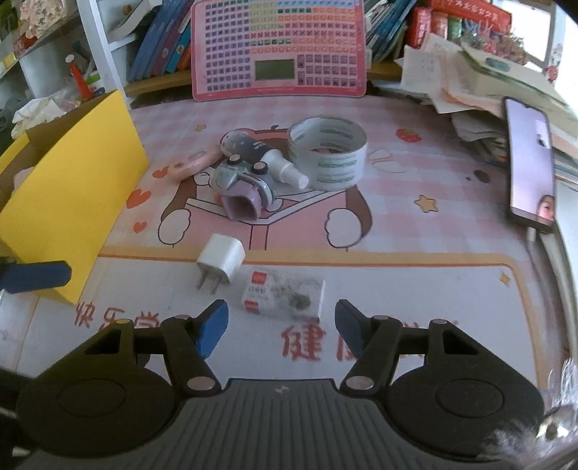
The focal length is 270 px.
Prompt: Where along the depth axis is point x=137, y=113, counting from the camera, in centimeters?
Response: Around 46.4 cm.

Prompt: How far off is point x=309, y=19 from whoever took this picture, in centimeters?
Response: Around 34.5 cm.

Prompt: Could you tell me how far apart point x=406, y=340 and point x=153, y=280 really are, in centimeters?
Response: Around 20.4 cm.

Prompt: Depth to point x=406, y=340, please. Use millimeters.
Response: Around 82 mm.

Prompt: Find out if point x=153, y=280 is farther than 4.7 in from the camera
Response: Yes.

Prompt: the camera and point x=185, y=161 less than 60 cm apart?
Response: Yes.

